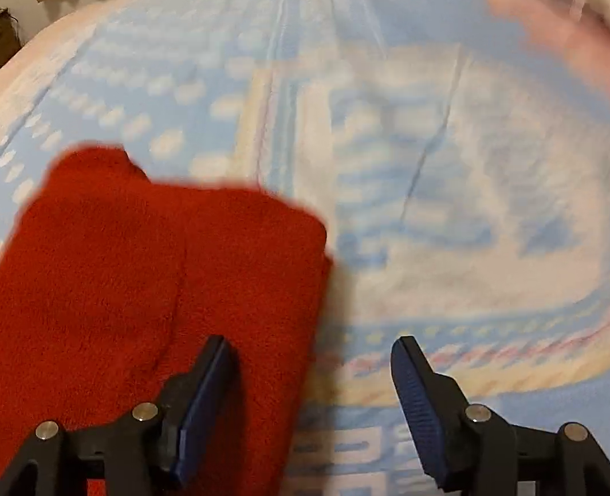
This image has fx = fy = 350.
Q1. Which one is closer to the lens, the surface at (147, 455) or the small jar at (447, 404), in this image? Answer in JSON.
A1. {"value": null}

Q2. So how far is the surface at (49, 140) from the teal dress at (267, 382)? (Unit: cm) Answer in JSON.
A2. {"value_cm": null}

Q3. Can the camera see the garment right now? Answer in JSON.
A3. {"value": true}

